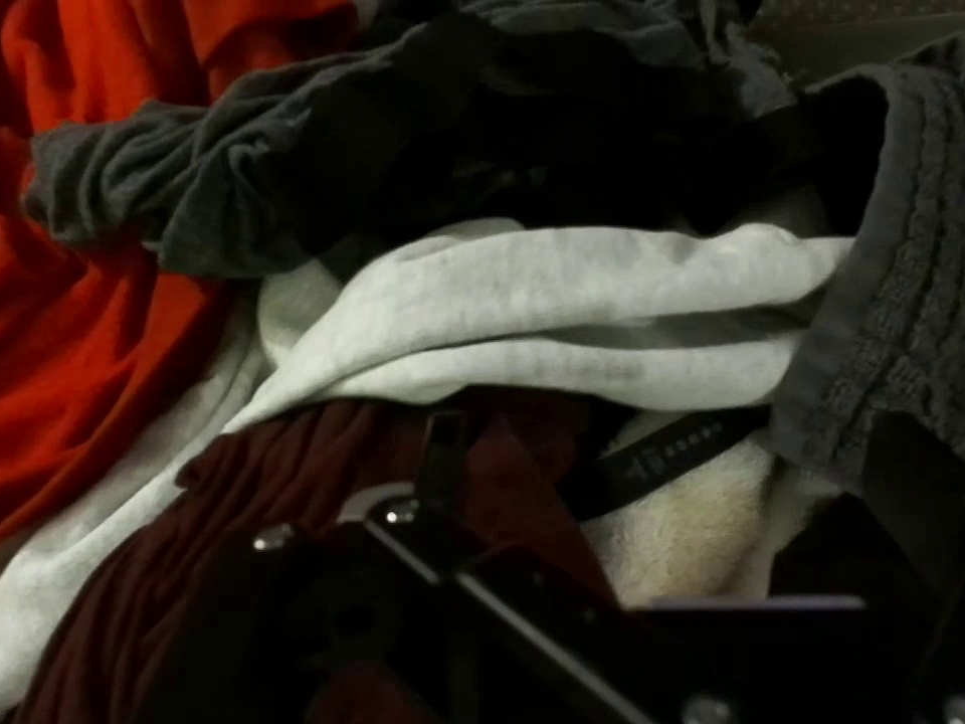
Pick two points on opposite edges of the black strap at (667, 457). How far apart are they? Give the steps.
Real size ≈ 1.6 cm
Endpoints: (654, 431), (677, 476)
Apparent size = √((677 − 654)² + (476 − 431)²) = 51 px
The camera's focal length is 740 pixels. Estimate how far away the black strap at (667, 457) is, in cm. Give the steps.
Distance = focal length × real size ÷ apparent size = 740 × 1.6 ÷ 51 = 23.2 cm
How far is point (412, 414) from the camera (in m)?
0.208
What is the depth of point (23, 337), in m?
0.321
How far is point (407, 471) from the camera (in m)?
0.198
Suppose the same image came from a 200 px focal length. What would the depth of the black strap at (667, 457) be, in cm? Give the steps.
Distance = focal length × real size ÷ apparent size = 200 × 1.6 ÷ 51 = 6.3 cm
